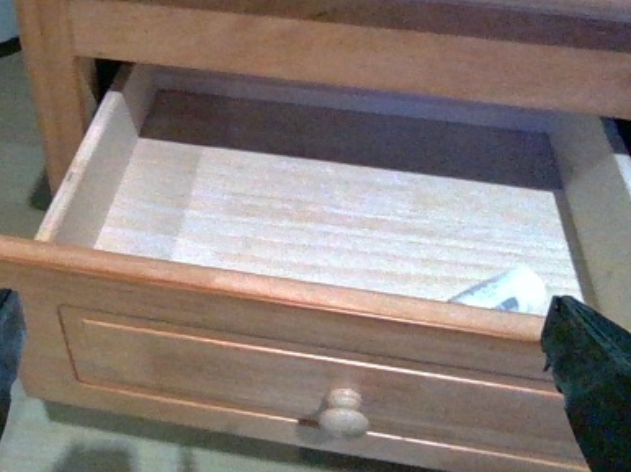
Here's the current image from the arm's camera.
In the wrist cam, what up/down offset separates the end effector's pointing axis from the knob in mm? No need to be exact. Just the number. Positive means up.
-199
Is the knob on the gripper's right or left side?
right
Is the drawer @ (249, 253) less than 200 millimeters from where the fingers end?
no
